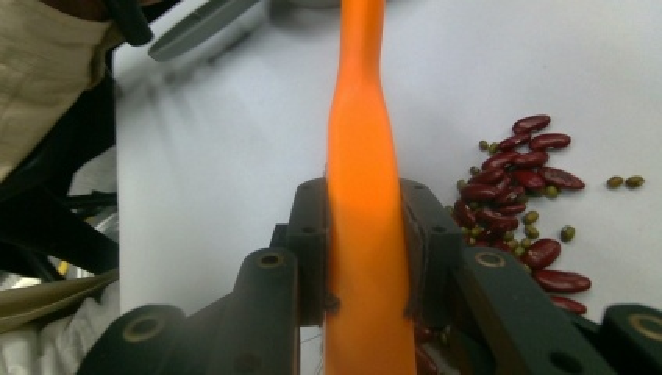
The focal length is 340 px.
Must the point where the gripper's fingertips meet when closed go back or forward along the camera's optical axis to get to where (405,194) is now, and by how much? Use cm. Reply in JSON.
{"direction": "back", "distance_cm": 2.0}

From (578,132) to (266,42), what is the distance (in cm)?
23.3

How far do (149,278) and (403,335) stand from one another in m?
0.19

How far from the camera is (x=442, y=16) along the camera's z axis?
0.21 m

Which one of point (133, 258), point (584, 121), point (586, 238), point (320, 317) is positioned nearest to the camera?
point (320, 317)

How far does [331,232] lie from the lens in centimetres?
8.5

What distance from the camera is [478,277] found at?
6.3 centimetres

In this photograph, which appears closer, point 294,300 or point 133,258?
point 294,300

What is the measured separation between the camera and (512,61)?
17.6 centimetres

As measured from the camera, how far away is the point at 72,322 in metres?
0.34

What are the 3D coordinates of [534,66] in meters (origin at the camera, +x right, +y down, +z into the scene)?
(0.103, -0.061, 0.170)

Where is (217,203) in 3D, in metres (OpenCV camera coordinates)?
(-0.071, 0.011, 0.214)

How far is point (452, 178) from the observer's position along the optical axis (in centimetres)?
15.9

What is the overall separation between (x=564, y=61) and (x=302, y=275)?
171 millimetres

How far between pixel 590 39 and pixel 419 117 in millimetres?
88

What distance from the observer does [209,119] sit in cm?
26.2

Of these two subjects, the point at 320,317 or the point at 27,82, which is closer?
the point at 320,317

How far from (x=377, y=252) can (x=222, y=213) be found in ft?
0.49

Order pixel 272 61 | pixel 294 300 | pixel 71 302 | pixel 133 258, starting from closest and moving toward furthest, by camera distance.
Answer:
pixel 294 300
pixel 133 258
pixel 272 61
pixel 71 302

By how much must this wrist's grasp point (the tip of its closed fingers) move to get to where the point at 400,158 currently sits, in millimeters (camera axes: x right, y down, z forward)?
(27, -21, 63)

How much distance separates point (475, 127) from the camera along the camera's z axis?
0.17m

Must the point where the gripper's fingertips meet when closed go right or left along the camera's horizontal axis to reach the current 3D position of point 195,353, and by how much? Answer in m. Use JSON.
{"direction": "left", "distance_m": 0.032}

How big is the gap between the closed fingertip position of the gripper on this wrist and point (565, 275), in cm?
8.0

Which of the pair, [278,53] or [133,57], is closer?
[278,53]

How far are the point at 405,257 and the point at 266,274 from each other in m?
0.04

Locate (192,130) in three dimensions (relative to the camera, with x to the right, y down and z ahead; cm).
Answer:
(-10.8, -4.4, 26.5)

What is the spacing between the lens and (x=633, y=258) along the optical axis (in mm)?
117
